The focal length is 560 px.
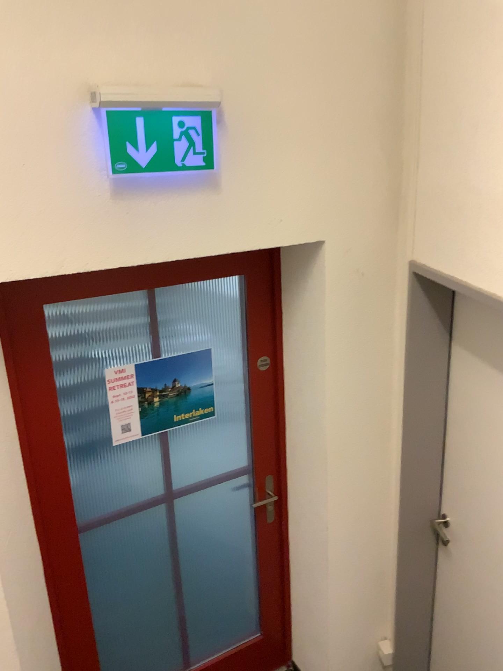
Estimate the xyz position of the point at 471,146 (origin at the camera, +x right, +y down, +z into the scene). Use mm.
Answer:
(589, -483, 1491)

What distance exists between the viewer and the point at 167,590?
93.1 inches

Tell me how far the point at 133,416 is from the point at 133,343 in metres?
0.27

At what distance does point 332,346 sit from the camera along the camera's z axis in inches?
78.9

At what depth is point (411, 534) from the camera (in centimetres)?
228

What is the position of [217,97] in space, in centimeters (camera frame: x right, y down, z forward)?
(-9, -64, 155)

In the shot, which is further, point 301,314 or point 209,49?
point 301,314

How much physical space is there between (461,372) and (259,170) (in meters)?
0.98

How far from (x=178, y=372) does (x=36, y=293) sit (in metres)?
0.59

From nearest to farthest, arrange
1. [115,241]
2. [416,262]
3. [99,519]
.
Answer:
1. [115,241]
2. [416,262]
3. [99,519]

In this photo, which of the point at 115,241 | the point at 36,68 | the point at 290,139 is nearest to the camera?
the point at 36,68

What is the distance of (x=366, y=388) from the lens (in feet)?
7.09

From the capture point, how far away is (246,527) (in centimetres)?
248

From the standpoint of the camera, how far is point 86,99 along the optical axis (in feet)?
4.57

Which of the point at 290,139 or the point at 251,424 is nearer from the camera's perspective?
the point at 290,139

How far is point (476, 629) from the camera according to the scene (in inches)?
75.6

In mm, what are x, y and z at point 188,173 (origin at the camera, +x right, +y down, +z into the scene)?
(-173, -435, 1570)

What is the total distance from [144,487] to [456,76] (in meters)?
1.75

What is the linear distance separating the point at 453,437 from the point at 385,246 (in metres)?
0.73

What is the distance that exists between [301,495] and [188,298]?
4.29 ft

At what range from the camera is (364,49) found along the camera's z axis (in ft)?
5.87

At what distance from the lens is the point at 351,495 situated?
2.22 m

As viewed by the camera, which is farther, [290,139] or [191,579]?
[191,579]
